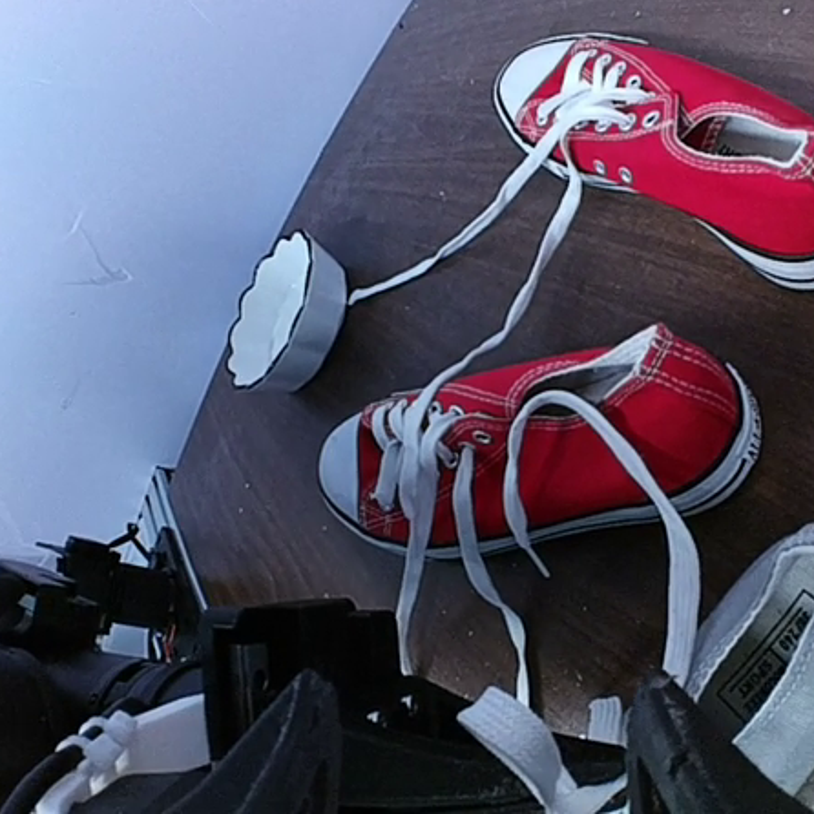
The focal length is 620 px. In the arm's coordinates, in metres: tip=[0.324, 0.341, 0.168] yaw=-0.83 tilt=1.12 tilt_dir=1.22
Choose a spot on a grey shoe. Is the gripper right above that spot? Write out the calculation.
Grey shoe: at (803, 645)
Where the gripper would land: (746, 675)
Offset right in the image: about 0.030 m
Offset up in the image: about 0.006 m
Image right, in the arm's axes = (cos(yaw), sin(yaw)) = (cos(-0.83), sin(-0.83)) = (0.675, -0.738)
Image up, in the arm's axes = (-sin(yaw), cos(yaw)) = (0.738, 0.675)
Move = offset right * image right + offset up * image up = 0.030 * (0.675, -0.738) + 0.006 * (0.738, 0.675) = (0.025, -0.018) m
Target = tip + move = (0.324, 0.341) + (0.025, -0.018) = (0.349, 0.323) m
Length of the move = sqrt(0.025^2 + (-0.018)^2) = 0.031 m
Lined up (within 0.02 m)? 0.031 >= 0.02, so no
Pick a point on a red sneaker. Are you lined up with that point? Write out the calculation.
Red sneaker: at (780, 192)
Where the gripper would land: (746, 675)
Offset right in the image: about 0.057 m
Offset up in the image: about 0.143 m
Image right, in the arm's axes = (cos(yaw), sin(yaw)) = (cos(-0.83), sin(-0.83)) = (0.675, -0.738)
Image up, in the arm's axes = (-sin(yaw), cos(yaw)) = (0.738, 0.675)
Move = offset right * image right + offset up * image up = 0.057 * (0.675, -0.738) + 0.143 * (0.738, 0.675) = (0.144, 0.054) m
Target = tip + move = (0.324, 0.341) + (0.144, 0.054) = (0.468, 0.395) m
Length of the move = sqrt(0.144^2 + 0.054^2) = 0.154 m
Lined up (within 0.02 m)? 0.154 >= 0.02, so no
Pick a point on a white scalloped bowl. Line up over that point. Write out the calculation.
White scalloped bowl: at (289, 344)
Where the gripper would land: (746, 675)
Offset right in the image: about -0.277 m
Offset up in the image: about 0.236 m
Image right, in the arm's axes = (cos(yaw), sin(yaw)) = (cos(-0.83), sin(-0.83)) = (0.675, -0.738)
Image up, in the arm's axes = (-sin(yaw), cos(yaw)) = (0.738, 0.675)
Move = offset right * image right + offset up * image up = -0.277 * (0.675, -0.738) + 0.236 * (0.738, 0.675) = (-0.013, 0.364) m
Target = tip + move = (0.324, 0.341) + (-0.013, 0.364) = (0.311, 0.705) m
Length of the move = sqrt((-0.013)^2 + 0.364^2) = 0.364 m
Already lined up (within 0.02 m)? 0.364 >= 0.02, so no
